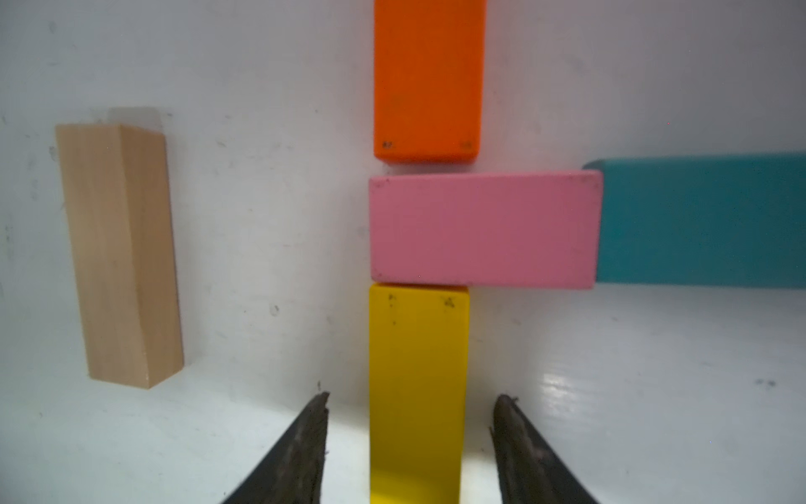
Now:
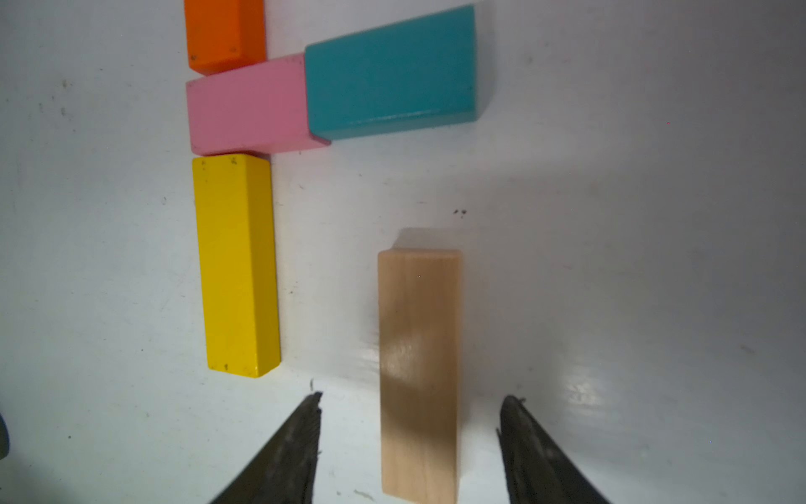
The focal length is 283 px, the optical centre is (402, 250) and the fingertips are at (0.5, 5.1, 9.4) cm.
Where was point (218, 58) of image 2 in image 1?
[434, 151]
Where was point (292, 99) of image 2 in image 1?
[569, 233]
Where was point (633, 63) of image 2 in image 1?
out of view
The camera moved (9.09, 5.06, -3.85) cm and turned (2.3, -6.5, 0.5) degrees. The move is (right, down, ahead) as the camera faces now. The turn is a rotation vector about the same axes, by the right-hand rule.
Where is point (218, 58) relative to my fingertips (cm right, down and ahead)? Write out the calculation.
In image 1: (434, 151)
Lens distortion: small
Corrected for the turn = (434, 151) rotated by (-2.3, 6.5, -0.5) degrees = (466, 161)
Shift in x = 466 - 218 = 248 px
Pixels from centre = 466 - 402 = 64 px
Depth = (focal length * move right - pixels from centre * move ahead) / shift = (283 * 9.09 - 64 * (-3.85)) / 248 = (2572.47 - (-246.4)) / 248 = 2818.87 / 248 = 11.4 cm
Right of the camera ≈ -7.4 cm
Down from the camera ≈ -7.3 cm
From the fingertips = (right, down, depth) - fingertips = (-7.4, -7.3, 11.4) - (0.5, 5.1, 9.4) = (-7.9, -12.4, 2.0) cm
Is that point where the fingertips would close? no
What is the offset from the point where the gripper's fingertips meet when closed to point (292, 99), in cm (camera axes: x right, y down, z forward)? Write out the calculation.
In image 1: (569, 233)
Lens distortion: small
Corrected for the turn = (569, 233) rotated by (-2.3, 6.5, -0.5) degrees = (615, 242)
Shift in x = 615 - 292 = 323 px
Pixels from centre = 615 - 402 = 213 px
Depth = (focal length * move right - pixels from centre * move ahead) / shift = (283 * 9.09 - 213 * (-3.85)) / 323 = (2572.47 - (-820.05)) / 323 = 3392.52 / 323 = 10.5 cm
Right of the camera ≈ -4.1 cm
Down from the camera ≈ -5.3 cm
From the fingertips = (right, down, depth) - fingertips = (-4.1, -5.3, 10.5) - (0.5, 5.1, 9.4) = (-4.6, -10.4, 1.1) cm
Is that point where the fingertips would close? no
